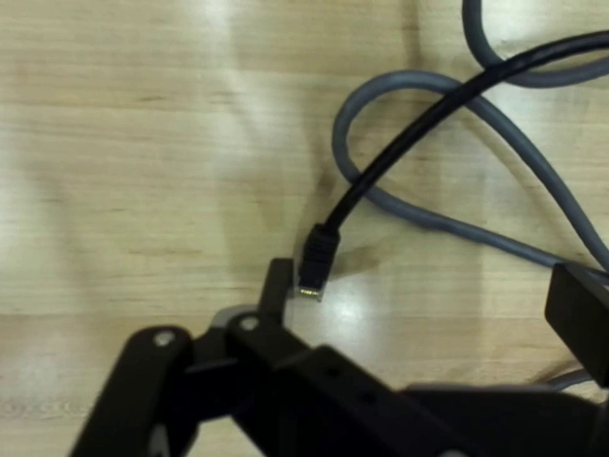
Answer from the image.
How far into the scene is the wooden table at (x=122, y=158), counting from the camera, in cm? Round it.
18 centimeters
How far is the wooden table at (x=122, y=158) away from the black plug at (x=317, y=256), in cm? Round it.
8 centimeters
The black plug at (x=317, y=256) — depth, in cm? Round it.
18 centimeters
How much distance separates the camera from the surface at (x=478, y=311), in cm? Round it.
20 centimeters
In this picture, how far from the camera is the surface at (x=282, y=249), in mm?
188 millimeters
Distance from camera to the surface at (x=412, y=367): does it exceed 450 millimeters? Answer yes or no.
no
